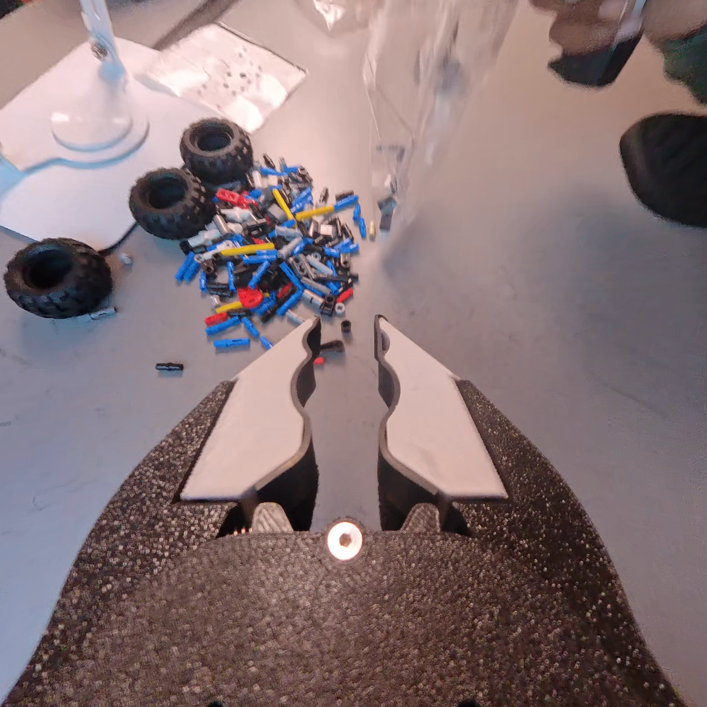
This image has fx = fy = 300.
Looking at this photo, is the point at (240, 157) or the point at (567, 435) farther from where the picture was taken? point at (240, 157)
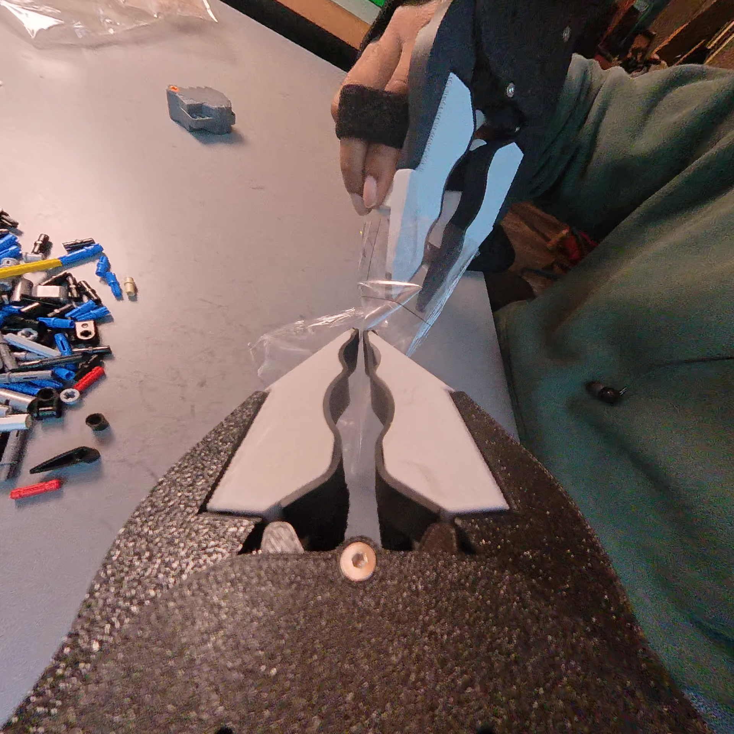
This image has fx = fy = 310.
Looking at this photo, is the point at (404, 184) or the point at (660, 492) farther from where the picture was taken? point at (660, 492)
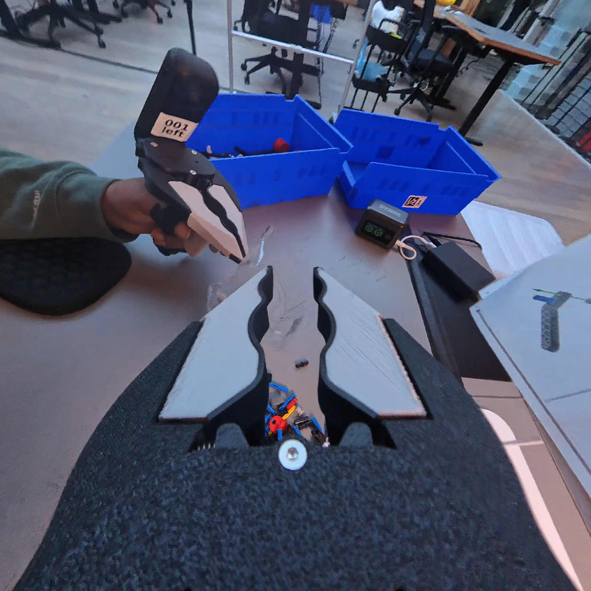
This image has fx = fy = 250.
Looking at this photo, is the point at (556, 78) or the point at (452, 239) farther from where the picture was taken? point at (556, 78)
